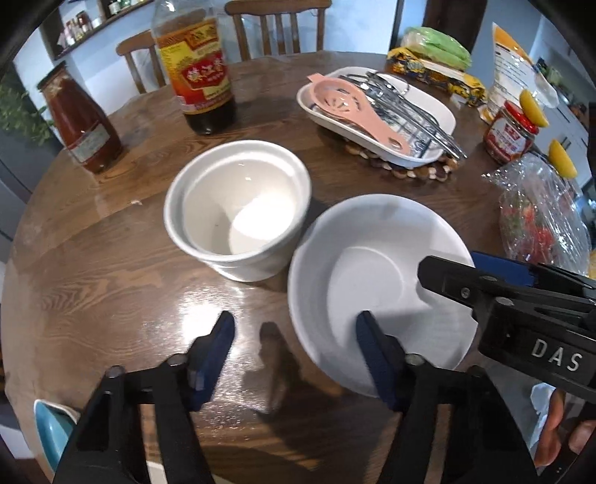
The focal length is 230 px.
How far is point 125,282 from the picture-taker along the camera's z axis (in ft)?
0.533

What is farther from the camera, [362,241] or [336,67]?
[336,67]

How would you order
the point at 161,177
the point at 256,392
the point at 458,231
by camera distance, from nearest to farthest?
the point at 256,392 < the point at 458,231 < the point at 161,177

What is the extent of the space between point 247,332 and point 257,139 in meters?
0.190

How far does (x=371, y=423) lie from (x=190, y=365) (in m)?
0.129

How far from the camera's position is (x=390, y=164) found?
0.191 m

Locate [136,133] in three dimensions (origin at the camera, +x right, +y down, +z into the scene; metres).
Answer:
(-0.240, -0.182, 0.248)

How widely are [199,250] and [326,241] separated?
0.072m

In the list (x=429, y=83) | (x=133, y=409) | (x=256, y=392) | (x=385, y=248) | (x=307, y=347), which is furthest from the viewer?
(x=429, y=83)

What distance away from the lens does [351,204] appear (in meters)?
0.127

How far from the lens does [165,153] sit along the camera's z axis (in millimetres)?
221

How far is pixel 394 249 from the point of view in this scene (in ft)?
0.499

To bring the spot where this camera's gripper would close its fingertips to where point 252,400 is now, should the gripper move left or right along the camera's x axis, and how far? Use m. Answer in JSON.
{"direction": "left", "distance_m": 0.029}

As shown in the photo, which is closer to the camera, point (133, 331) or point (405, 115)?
point (133, 331)

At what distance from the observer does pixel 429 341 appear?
12.0 cm

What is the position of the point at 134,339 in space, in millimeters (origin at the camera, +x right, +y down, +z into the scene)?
(-132, 70, 144)

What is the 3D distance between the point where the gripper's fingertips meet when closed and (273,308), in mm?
29

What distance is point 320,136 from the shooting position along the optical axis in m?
0.220

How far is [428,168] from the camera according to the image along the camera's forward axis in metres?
0.186

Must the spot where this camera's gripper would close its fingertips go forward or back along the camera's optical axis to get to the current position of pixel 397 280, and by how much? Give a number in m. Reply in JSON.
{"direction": "forward", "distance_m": 0.023}

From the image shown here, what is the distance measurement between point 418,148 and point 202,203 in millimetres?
189

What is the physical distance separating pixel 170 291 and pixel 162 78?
108.4 cm

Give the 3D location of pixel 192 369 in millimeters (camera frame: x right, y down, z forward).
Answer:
(-38, 42, 71)

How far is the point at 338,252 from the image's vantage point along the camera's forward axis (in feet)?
0.490

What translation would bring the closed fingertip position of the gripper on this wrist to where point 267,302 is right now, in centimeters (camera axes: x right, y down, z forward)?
(-1.9, -0.1, 2.6)

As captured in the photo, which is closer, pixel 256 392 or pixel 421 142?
pixel 256 392

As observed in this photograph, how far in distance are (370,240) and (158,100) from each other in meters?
0.416
